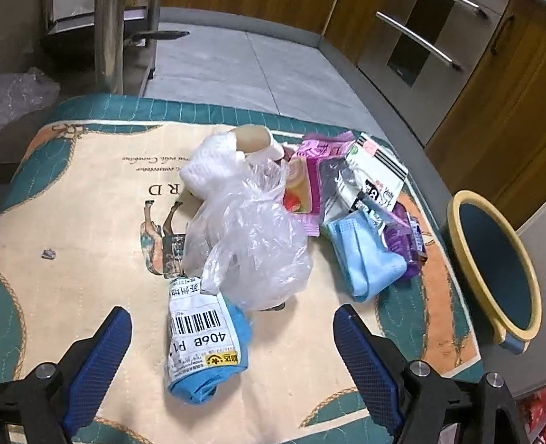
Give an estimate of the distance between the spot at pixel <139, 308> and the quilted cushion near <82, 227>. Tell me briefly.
Approximately 8.9 centimetres.

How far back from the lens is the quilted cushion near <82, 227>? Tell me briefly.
Approximately 20.4 centimetres.

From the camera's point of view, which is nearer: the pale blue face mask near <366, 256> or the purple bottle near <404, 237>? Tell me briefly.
That would be the pale blue face mask.

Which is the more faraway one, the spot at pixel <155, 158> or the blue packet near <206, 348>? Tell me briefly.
The spot at pixel <155, 158> is further away.

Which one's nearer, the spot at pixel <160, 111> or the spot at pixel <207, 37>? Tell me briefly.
Should be the spot at pixel <160, 111>.

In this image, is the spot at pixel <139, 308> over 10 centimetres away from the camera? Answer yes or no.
yes

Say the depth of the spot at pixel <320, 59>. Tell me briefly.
Roughly 139.4 centimetres.

